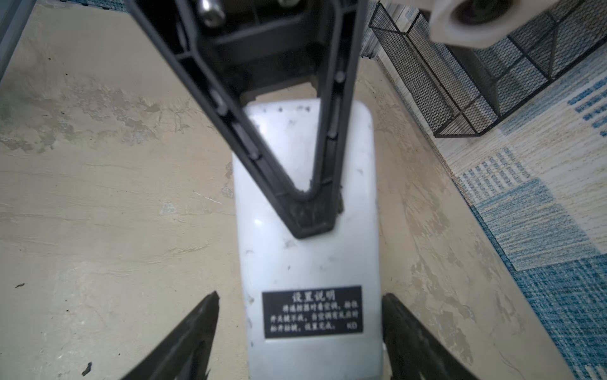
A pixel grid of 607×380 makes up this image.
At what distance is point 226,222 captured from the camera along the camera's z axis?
26.7 cm

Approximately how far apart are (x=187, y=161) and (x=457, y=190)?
1.789 ft

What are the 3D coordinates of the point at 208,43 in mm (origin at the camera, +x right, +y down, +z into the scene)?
(-25, -37, 59)

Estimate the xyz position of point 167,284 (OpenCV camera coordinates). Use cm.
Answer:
(-13.6, 9.3, 21.9)

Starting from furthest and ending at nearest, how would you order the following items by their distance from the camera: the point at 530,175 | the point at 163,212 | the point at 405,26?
the point at 405,26, the point at 530,175, the point at 163,212

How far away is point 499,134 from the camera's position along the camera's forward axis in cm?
41.8

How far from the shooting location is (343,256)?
0.255 feet

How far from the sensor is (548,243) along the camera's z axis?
0.37m

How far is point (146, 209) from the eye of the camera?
0.24 metres

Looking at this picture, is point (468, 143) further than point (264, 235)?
Yes

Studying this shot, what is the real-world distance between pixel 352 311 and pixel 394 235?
294 mm

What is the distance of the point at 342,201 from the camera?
3.01 inches

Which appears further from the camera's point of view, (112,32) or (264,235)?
(112,32)

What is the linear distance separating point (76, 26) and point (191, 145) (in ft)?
0.89

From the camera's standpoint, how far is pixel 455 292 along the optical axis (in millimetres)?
326

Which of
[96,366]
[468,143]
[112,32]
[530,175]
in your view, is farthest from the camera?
[468,143]

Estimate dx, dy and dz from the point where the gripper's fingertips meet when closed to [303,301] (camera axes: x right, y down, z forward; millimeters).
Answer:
(2, -11, -16)

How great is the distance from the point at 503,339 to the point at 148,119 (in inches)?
23.36

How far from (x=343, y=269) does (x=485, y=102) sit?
0.50 metres

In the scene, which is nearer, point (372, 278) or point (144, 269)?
point (372, 278)

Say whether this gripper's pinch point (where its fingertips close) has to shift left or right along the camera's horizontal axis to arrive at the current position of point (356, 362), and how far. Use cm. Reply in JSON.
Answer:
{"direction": "right", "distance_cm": 2.2}

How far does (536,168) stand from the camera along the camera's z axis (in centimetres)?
37.6

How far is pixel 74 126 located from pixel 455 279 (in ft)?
1.86

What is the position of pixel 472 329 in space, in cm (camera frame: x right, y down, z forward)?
(24.7, 19.0, 30.6)

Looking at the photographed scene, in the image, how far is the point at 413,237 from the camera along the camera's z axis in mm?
351

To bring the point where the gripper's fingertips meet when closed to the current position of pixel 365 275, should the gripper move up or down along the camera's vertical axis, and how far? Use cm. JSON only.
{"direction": "up", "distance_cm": 2.0}

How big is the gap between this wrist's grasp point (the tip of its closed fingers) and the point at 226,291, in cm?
16.8
